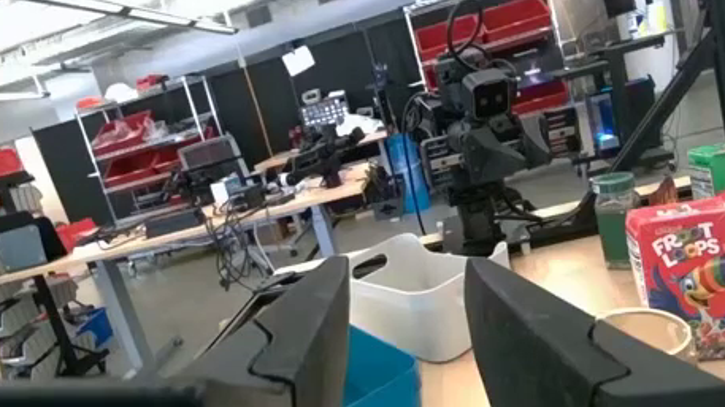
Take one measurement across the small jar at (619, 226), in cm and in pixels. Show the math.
Physical size: about 11.5 cm
Opposite edges: (613, 173), (624, 269)
Apparent size = sqrt((624 - 613)^2 + (269 - 173)^2) = 97 px
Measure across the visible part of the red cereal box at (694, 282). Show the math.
Physical size: about 12.5 cm
Opposite edges: (683, 204), (705, 359)
Apparent size = sqrt((705 - 683)^2 + (359 - 204)^2) = 157 px
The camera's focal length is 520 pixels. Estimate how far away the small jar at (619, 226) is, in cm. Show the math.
Depth = focal length * physical size / apparent size = 520 * 11.5 / 97 = 61.6 cm
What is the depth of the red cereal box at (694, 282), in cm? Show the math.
Depth = focal length * physical size / apparent size = 520 * 12.5 / 157 = 41.4 cm
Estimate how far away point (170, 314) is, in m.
3.669
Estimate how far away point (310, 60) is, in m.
4.564
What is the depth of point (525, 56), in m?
4.254
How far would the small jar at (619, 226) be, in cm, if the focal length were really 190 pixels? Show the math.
Depth = focal length * physical size / apparent size = 190 * 11.5 / 97 = 22.5 cm
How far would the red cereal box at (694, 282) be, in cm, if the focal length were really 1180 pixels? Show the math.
Depth = focal length * physical size / apparent size = 1180 * 12.5 / 157 = 93.9 cm
